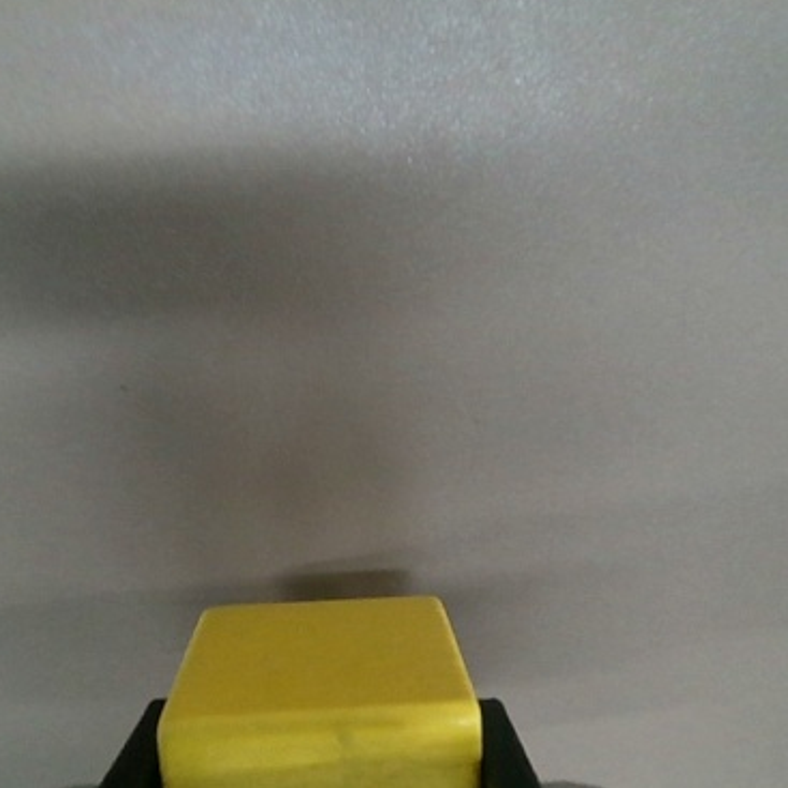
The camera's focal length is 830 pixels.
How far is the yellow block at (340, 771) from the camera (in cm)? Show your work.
True size ≈ 4.8 cm
Edges: (164, 771), (477, 771)
Size in pixels = 477 - 164 = 313 px
Depth = focal length * true size / size in pixels = 830 * 4.8 / 313 = 12.7 cm
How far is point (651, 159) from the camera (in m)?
0.160
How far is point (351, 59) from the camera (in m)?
0.150
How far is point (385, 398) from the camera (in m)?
0.172
